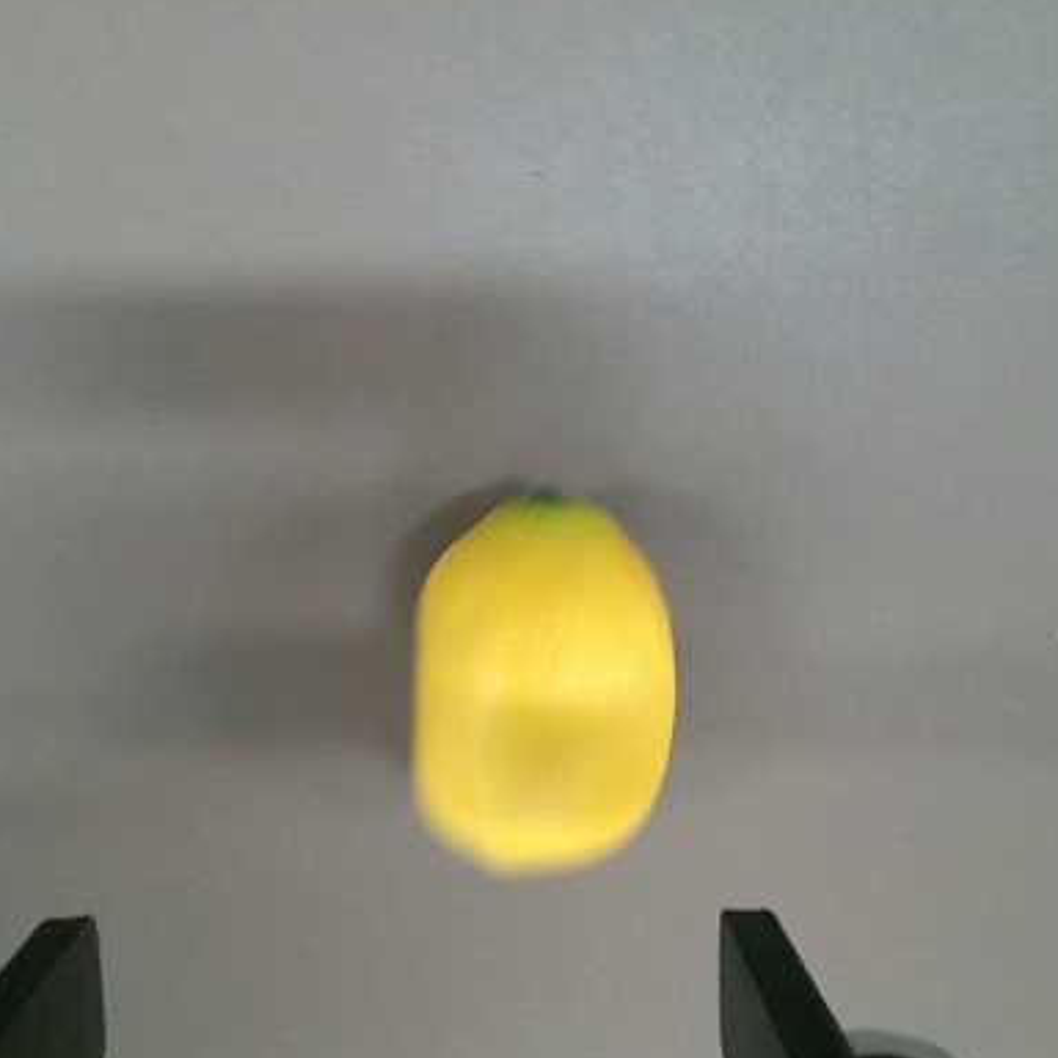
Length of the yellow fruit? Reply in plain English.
8.4 centimetres, roughly.
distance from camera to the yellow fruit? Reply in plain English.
Close to 21.5 centimetres.
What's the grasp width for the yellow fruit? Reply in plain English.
Something like 5.5 centimetres.
